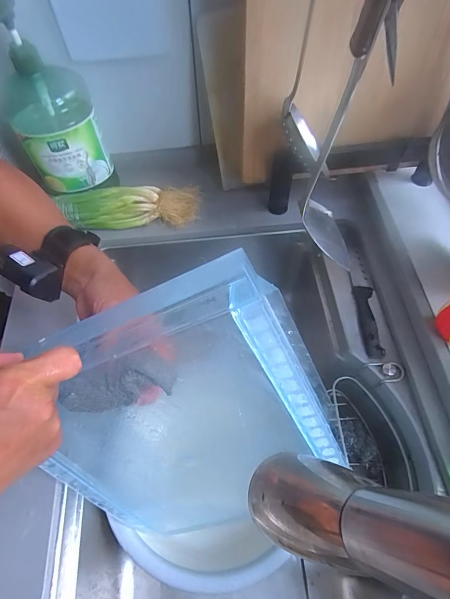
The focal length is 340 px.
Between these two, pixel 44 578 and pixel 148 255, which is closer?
pixel 44 578

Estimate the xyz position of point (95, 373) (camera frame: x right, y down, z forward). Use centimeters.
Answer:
(-11.1, 6.4, 28.1)

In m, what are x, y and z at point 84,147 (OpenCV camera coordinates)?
(-0.221, -0.235, 0.551)

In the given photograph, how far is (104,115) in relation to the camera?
662 millimetres

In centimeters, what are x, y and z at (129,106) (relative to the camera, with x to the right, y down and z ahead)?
(-17.2, -34.1, 63.6)

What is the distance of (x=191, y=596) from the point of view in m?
0.487

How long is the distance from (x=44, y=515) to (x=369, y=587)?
46.6 cm

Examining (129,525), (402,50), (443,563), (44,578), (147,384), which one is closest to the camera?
(443,563)

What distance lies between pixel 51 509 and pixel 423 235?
65.7cm

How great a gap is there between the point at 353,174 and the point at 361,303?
22.9cm

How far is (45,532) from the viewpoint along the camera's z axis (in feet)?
1.162

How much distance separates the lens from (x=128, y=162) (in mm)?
670

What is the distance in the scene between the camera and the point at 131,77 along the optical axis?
598 millimetres

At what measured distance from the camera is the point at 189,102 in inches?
23.74

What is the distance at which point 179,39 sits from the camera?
0.536m

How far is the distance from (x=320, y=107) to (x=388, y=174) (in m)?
0.192

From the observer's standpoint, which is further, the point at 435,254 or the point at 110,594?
the point at 435,254

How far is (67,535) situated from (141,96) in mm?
678

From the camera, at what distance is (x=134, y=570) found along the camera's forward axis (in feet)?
1.652

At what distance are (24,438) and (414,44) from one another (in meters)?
0.653

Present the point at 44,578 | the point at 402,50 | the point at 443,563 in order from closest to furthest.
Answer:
the point at 443,563, the point at 44,578, the point at 402,50

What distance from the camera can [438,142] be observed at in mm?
516

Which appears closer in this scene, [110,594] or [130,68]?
[110,594]
